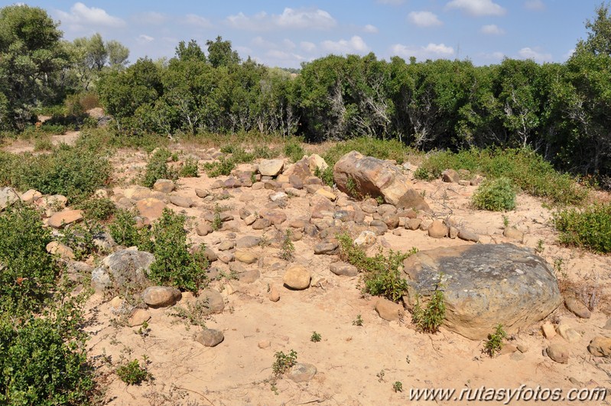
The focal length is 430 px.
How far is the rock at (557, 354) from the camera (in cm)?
500.8
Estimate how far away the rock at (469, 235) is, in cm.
778.5
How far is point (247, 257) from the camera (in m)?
7.125
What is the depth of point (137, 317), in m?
5.512
